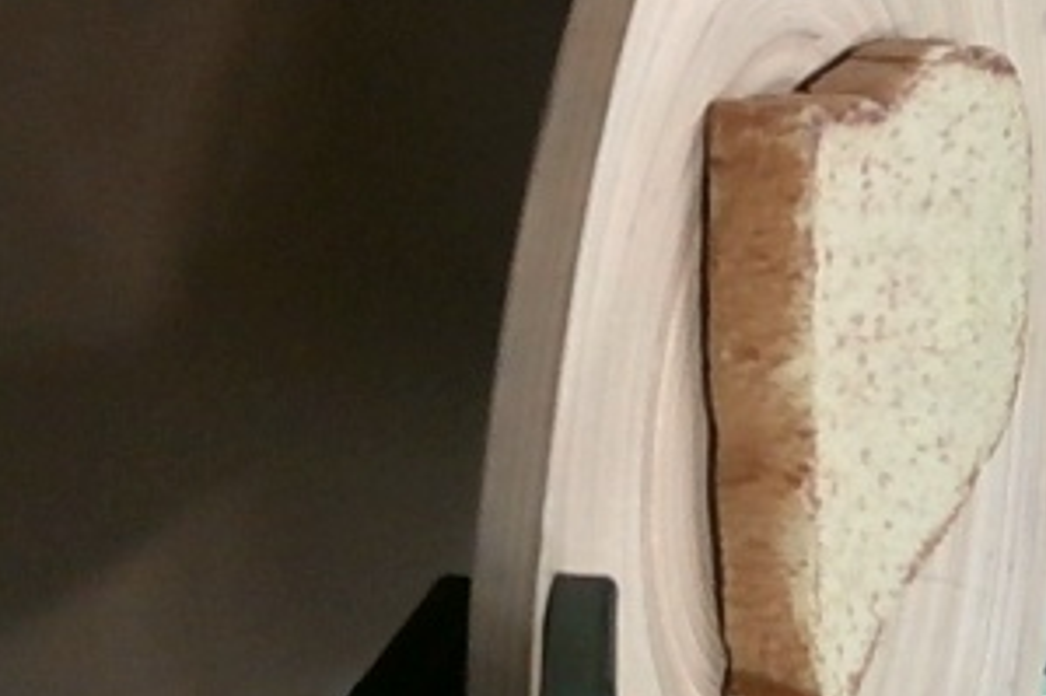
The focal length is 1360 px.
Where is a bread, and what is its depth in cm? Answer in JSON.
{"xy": [865, 194], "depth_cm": 23.5}
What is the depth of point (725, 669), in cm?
23.9
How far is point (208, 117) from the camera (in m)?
0.193
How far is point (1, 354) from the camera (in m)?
0.170
